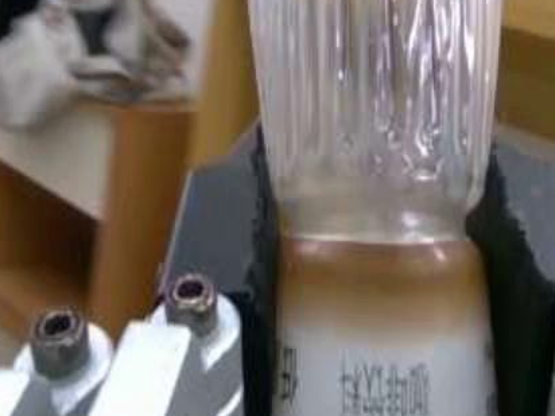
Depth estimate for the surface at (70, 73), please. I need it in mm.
The camera is separated from the surface at (70, 73) by 1207 millimeters.
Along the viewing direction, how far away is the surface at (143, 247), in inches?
The camera is separated from the surface at (143, 247) by 49.9 inches.
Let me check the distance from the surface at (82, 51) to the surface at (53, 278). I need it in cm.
The distance separating the surface at (82, 51) and the surface at (53, 278) is roughly 47.8 centimeters.
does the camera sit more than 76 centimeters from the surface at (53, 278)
yes
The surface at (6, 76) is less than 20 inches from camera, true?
no
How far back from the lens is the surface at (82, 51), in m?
The depth of the surface at (82, 51) is 1.205 meters.
